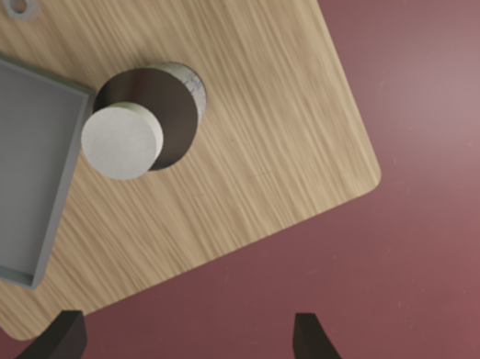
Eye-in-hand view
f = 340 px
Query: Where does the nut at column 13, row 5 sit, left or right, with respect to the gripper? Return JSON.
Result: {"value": "left"}
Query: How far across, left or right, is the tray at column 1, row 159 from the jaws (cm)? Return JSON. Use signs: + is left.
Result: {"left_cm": 17.8}
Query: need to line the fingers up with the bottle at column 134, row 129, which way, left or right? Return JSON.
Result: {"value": "left"}
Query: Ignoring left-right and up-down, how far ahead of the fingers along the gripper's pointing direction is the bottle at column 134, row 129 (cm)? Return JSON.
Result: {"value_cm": 5.5}
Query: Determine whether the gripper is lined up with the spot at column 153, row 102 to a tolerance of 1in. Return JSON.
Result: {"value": false}
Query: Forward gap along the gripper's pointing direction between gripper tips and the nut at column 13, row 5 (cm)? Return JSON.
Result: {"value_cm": 19.2}
